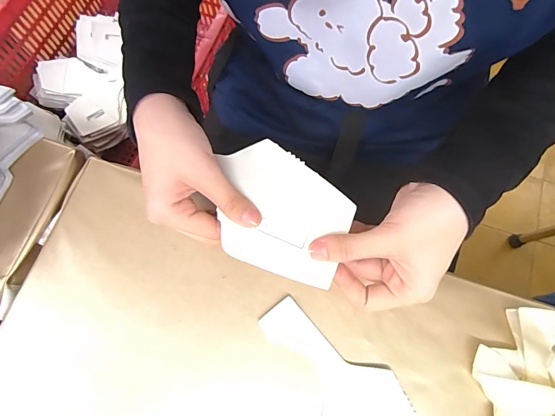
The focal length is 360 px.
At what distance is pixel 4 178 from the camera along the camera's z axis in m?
0.34

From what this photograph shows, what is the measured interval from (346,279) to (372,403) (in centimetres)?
11.1

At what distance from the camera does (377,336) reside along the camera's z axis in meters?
0.30

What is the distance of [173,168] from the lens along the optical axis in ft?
0.79

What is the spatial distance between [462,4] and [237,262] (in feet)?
0.82

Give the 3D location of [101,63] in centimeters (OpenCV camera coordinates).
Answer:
(-38.2, -31.4, 75.8)

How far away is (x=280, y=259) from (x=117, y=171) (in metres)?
0.20

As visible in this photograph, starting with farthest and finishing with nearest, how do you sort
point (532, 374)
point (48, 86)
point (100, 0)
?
point (100, 0) → point (48, 86) → point (532, 374)

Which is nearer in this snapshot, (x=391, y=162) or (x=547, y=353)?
(x=547, y=353)

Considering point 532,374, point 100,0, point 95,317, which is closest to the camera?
point 532,374

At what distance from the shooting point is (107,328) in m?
0.31

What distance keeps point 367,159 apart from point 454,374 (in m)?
0.22

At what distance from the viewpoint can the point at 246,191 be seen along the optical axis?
0.27 metres

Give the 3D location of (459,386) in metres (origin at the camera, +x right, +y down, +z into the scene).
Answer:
(0.144, 0.141, 0.288)

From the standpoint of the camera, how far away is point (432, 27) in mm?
234

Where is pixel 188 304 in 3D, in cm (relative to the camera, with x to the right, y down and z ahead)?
(-7.9, 8.6, 31.3)

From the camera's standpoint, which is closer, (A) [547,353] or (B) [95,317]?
(A) [547,353]

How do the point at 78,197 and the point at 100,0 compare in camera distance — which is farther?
the point at 100,0

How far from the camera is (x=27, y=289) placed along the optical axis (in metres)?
0.32

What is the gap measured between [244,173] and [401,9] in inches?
6.10

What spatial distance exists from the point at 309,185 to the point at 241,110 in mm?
215

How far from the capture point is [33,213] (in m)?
0.34

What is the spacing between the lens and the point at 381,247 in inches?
9.28
